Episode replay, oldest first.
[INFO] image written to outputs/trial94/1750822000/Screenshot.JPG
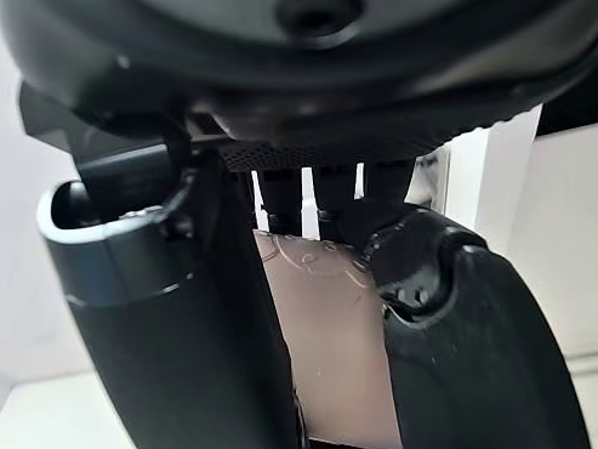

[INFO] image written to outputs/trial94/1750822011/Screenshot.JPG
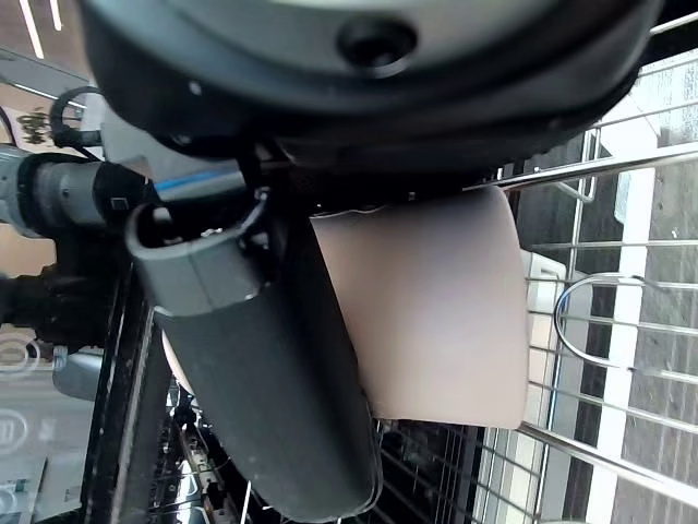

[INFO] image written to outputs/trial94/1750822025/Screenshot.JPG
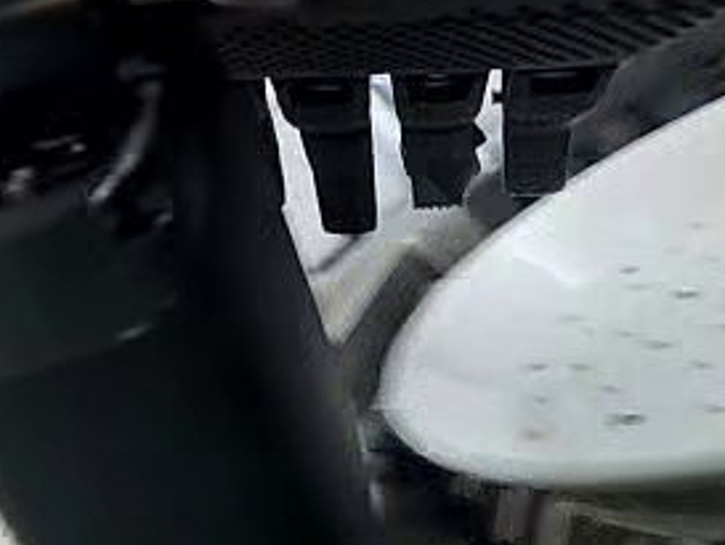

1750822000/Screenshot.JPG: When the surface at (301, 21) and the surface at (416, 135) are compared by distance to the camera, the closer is the surface at (301, 21).
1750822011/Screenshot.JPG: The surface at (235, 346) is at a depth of 6.1cm.
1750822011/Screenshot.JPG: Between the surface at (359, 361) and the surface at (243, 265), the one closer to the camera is the surface at (243, 265).
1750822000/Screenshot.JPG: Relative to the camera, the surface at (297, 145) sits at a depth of 6.6cm.
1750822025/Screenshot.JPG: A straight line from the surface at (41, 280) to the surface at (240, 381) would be 1.7cm long.
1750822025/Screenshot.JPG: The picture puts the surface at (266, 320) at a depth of 6.4cm.
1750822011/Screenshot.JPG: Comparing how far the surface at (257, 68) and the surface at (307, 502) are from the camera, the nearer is the surface at (257, 68).
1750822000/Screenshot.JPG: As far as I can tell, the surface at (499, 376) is 6.6cm from the camera.
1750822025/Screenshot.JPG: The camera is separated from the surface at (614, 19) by 6.4cm.
